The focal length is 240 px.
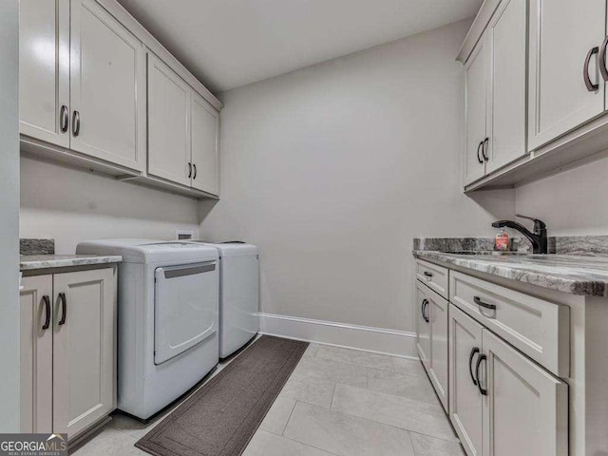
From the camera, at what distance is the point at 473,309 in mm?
916

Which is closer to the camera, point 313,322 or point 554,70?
point 554,70

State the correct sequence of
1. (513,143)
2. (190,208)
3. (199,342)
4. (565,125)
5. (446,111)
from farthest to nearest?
(190,208) > (446,111) > (199,342) > (513,143) > (565,125)

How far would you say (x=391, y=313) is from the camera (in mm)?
1947

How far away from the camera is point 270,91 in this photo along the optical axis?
7.73 ft

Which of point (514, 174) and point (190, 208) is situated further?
point (190, 208)

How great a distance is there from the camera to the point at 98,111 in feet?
4.59

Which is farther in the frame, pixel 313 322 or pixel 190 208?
pixel 190 208

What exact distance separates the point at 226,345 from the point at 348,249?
49.1 inches

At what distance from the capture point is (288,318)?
224cm

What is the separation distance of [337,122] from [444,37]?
100 centimetres

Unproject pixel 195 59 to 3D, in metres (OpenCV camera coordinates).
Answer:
(-0.98, -1.51, 2.11)

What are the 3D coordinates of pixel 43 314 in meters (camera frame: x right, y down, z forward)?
(-1.06, 0.35, 0.95)

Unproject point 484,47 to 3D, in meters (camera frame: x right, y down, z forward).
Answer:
(1.11, -1.11, 1.46)

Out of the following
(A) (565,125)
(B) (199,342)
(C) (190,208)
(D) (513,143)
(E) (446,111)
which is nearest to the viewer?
(A) (565,125)

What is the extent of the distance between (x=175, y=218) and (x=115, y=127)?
1.01 metres

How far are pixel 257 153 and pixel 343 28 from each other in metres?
1.24

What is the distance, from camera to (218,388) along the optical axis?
1.50 meters

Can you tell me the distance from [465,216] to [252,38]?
2.19 metres

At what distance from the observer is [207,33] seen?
1844 millimetres

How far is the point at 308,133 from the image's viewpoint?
2207mm

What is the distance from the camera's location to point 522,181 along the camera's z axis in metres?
1.59

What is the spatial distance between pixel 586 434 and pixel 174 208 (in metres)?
2.70
